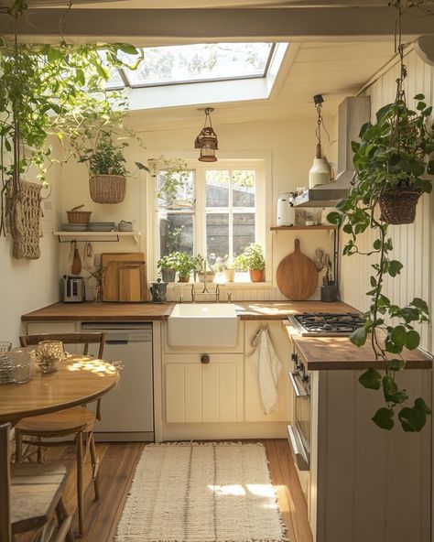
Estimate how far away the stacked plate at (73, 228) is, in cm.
396.3
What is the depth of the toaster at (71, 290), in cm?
399.4
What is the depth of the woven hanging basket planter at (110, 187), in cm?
385.9
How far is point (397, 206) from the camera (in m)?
2.027
